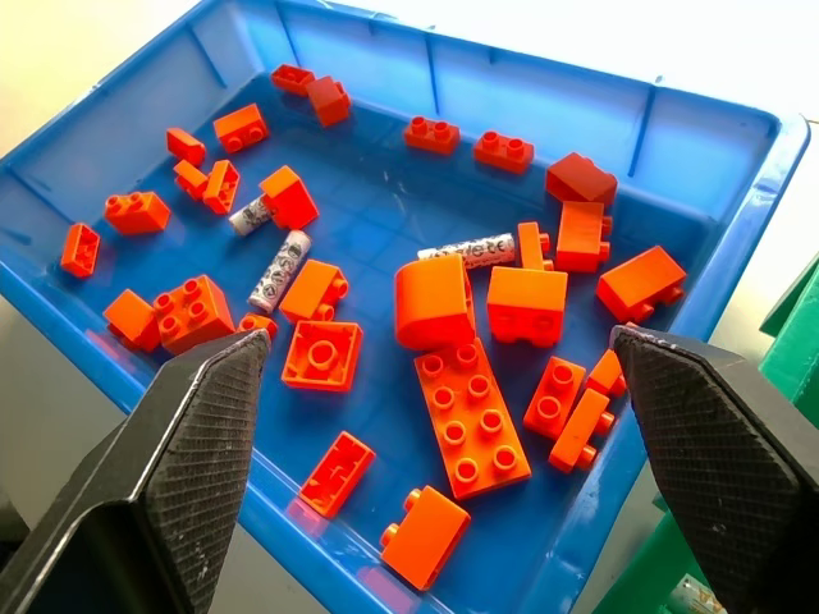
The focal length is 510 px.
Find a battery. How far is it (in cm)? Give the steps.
Position in the image: (271, 287)
Edges: (258, 308), (305, 233)
Apparent size = √((305 - 258)² + (308 - 233)²) = 89 px
True size ≈ 4.6 cm
Distance from the camera = focal length × true size / apparent size = 510 × 4.6 / 89 = 26.4 cm
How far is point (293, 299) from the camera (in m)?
0.237
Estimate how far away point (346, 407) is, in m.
0.216
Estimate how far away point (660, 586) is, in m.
0.123
